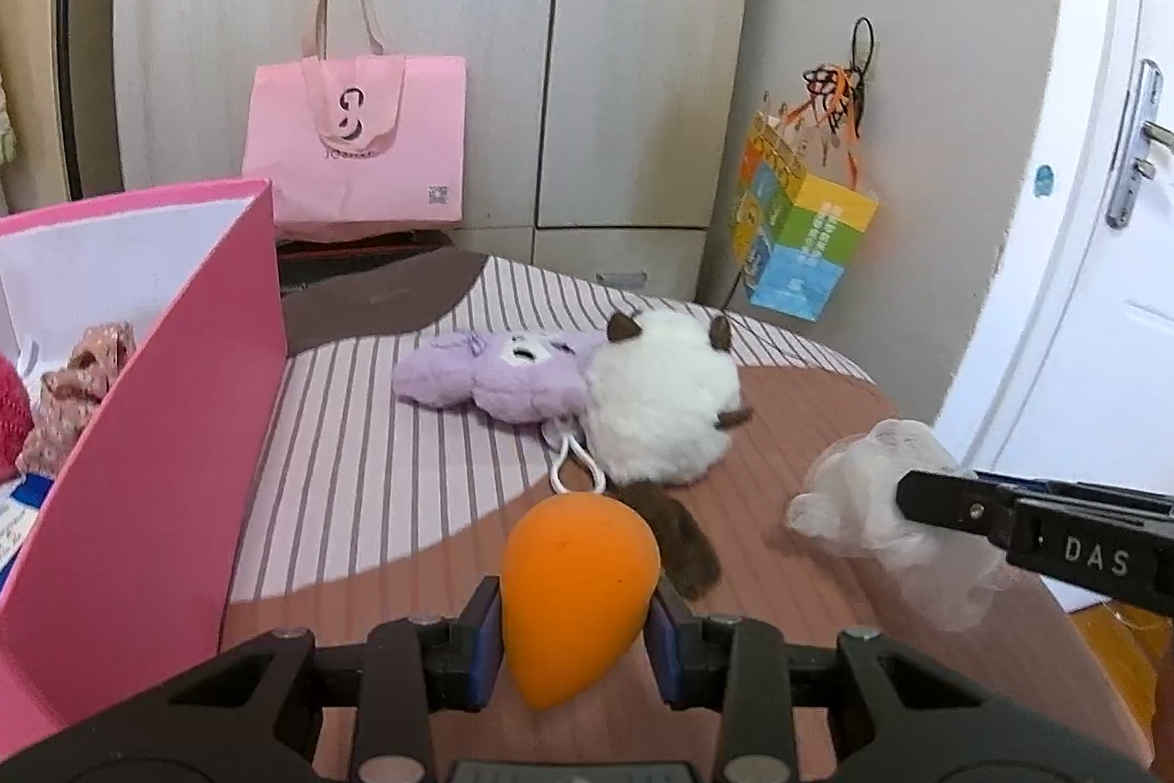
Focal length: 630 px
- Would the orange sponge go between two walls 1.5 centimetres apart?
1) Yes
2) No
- 2) No
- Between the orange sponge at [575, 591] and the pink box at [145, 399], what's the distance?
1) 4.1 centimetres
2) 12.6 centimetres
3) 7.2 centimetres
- 2) 12.6 centimetres
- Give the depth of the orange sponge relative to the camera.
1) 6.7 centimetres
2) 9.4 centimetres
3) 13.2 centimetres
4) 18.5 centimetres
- 3) 13.2 centimetres
